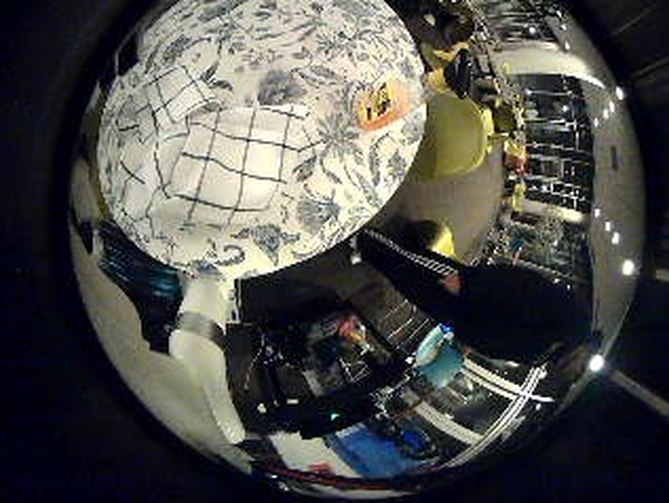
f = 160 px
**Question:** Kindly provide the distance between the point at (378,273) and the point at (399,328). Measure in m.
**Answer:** approx. 1.330 meters

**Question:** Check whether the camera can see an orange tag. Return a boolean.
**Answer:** true

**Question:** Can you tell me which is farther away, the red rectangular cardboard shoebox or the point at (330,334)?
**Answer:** no red rectangular cardboard shoebox visible

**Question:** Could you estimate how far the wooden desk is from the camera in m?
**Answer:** can't see any wooden desk

